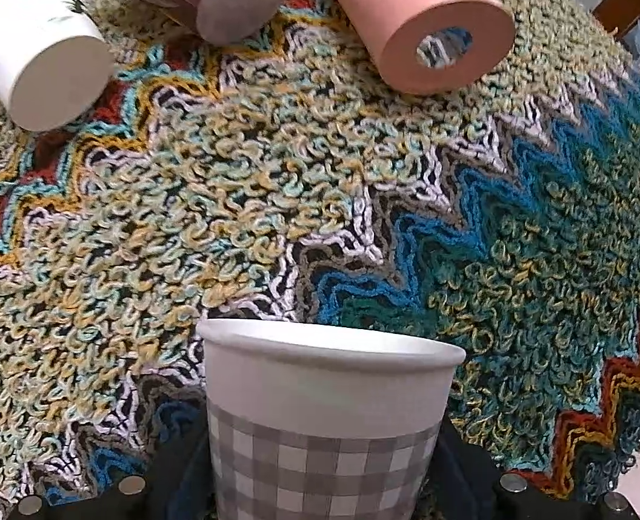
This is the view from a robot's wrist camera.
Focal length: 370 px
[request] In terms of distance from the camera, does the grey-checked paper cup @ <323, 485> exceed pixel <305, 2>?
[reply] no
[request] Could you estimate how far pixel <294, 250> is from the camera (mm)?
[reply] 143 mm
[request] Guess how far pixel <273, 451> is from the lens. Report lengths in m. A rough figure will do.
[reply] 0.07 m
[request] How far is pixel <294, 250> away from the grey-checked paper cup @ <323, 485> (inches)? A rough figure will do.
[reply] 4 in
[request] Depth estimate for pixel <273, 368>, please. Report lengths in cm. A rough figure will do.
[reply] 7 cm
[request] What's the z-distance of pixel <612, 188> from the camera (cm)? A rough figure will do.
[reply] 16 cm
